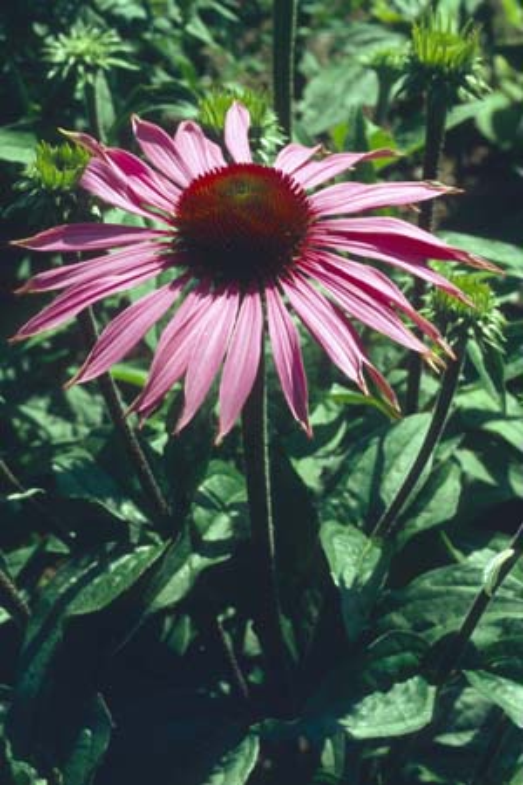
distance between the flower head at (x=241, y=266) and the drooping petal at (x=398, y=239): 38 mm.
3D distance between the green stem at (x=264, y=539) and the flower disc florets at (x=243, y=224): 80 mm.
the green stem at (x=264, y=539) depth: 410 mm.
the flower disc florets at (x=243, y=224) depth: 386 mm.
